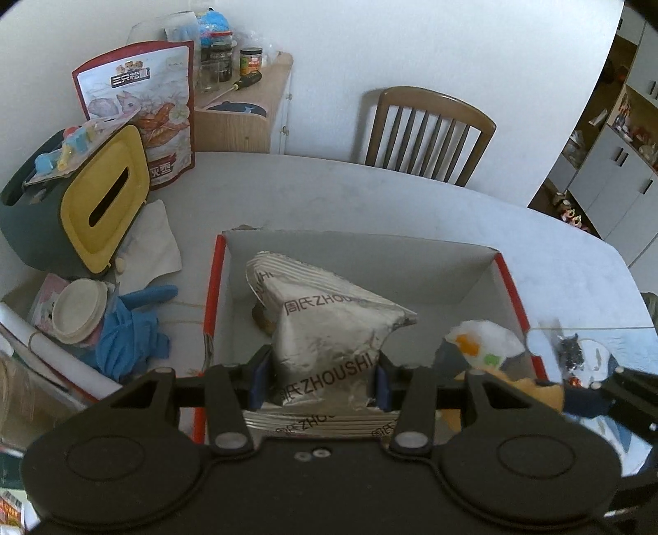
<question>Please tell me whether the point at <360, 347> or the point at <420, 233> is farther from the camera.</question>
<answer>the point at <420, 233></answer>
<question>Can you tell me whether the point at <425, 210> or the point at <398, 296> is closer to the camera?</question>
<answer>the point at <398, 296></answer>
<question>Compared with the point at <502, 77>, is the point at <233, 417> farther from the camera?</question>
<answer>no</answer>
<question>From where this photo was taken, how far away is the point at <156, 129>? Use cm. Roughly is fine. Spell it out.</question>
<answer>thirty-four centimetres</answer>
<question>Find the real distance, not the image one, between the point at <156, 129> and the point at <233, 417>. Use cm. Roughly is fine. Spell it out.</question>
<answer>forty-one centimetres</answer>
